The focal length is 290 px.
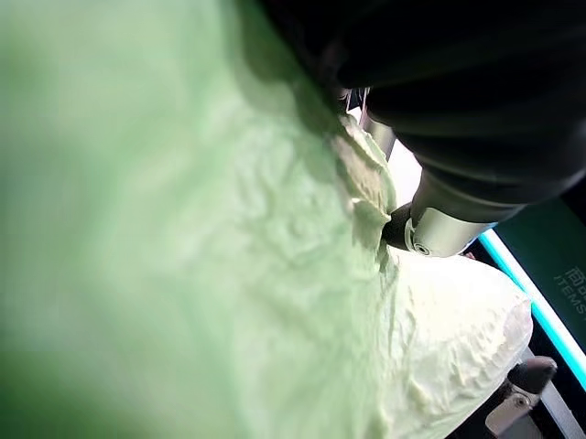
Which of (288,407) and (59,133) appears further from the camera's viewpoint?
(288,407)

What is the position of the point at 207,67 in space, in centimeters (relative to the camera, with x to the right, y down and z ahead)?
(-1.7, -3.0, 5.1)

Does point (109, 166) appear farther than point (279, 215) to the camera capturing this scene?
No

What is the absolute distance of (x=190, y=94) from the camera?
52 millimetres

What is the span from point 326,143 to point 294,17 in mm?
30

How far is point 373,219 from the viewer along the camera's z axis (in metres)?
0.096

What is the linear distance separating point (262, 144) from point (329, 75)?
0.020 meters

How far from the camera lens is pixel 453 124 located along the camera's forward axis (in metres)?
0.047

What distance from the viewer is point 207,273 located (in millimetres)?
55

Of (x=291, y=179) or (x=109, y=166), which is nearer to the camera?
(x=109, y=166)

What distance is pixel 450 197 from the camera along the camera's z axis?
2.76 inches

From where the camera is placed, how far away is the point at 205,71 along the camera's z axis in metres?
0.052

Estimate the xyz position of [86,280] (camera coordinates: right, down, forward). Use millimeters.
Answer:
(-33, 7, 45)

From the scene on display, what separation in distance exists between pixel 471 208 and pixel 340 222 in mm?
33

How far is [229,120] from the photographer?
5.7cm

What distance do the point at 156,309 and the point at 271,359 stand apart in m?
0.029

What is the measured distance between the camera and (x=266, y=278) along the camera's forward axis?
0.067 meters

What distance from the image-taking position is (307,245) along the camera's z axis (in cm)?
7.4

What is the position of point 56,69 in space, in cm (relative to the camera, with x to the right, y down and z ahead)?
(-3.5, -2.4, 4.1)

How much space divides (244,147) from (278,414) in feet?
0.200

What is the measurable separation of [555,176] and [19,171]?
81 mm
